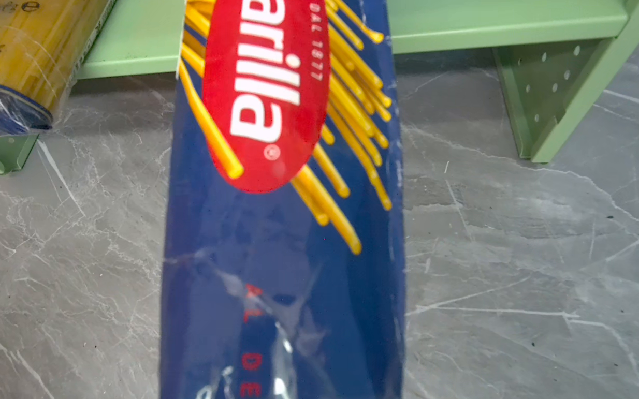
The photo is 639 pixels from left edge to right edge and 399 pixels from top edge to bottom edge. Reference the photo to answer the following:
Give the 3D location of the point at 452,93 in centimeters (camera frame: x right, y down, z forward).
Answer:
(12.0, -9.1, 33.7)

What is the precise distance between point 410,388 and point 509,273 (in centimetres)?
10.3

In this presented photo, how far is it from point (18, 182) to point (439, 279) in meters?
0.412

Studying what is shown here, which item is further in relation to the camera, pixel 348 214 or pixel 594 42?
pixel 594 42

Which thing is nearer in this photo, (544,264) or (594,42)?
(594,42)

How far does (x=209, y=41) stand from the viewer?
0.087 m

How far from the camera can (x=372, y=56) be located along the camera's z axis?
0.318ft

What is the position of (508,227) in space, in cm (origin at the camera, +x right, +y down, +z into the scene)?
(13.8, 2.0, 27.3)

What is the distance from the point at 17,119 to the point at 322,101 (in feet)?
0.571

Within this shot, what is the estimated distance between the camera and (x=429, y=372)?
0.232 m

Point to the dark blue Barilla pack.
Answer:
(281, 228)

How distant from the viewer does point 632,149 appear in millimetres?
295

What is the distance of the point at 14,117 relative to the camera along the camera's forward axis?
0.537ft

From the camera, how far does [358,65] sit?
9.4 cm

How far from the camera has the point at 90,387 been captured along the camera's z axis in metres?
0.240

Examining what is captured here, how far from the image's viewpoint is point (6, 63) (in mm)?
169

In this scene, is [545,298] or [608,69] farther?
[545,298]

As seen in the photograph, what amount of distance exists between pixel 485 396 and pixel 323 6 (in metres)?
0.230
